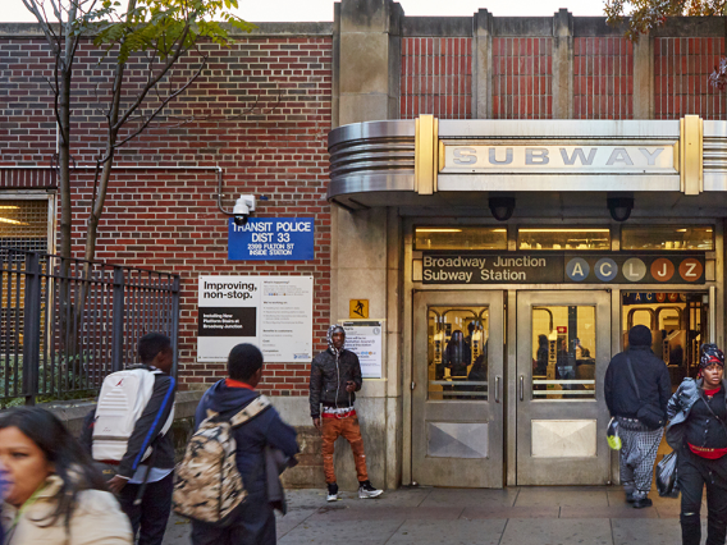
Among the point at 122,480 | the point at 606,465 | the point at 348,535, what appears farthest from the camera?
the point at 606,465

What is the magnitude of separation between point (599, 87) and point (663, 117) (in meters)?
0.80

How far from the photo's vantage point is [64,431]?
112 inches

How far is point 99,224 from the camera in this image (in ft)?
35.3

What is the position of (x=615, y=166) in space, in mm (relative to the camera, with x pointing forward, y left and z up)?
(8393, -2409, 1021)

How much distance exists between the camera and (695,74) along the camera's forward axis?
975 cm

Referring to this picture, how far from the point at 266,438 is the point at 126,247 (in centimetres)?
643

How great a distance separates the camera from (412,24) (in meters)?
10.4

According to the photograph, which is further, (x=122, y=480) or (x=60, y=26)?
(x=60, y=26)

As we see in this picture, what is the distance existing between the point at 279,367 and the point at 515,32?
462 centimetres

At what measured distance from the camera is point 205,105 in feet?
35.1

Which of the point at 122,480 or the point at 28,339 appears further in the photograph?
the point at 28,339

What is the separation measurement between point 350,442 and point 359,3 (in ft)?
15.9

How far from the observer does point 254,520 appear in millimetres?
4771

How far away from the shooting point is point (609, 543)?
7.17 metres

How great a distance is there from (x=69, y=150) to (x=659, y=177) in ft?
20.9

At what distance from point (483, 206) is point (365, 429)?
2.79 m

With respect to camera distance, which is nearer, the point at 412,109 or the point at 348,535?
the point at 348,535

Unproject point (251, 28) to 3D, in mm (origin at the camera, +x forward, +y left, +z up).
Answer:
(10275, 1181, 2669)

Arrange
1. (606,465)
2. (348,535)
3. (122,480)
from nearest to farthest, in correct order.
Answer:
(122,480) → (348,535) → (606,465)

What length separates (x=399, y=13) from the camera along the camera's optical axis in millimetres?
10420

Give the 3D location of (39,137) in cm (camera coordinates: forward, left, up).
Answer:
(1089, 355, 150)

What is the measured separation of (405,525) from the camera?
8.27m
